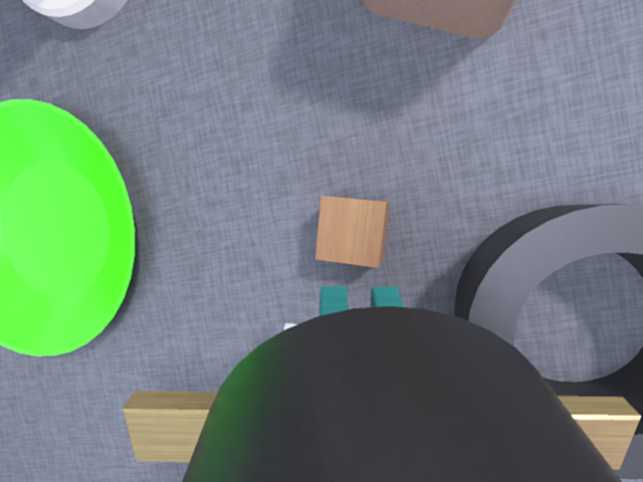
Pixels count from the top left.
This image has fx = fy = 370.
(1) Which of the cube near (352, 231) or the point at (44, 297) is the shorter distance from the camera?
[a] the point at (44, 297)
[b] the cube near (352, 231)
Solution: [b] the cube near (352, 231)
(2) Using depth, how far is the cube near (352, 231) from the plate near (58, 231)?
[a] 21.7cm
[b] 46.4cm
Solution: [a] 21.7cm
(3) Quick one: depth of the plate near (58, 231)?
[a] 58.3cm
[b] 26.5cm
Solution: [b] 26.5cm
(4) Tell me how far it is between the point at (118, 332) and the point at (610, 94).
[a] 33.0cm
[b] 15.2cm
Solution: [a] 33.0cm
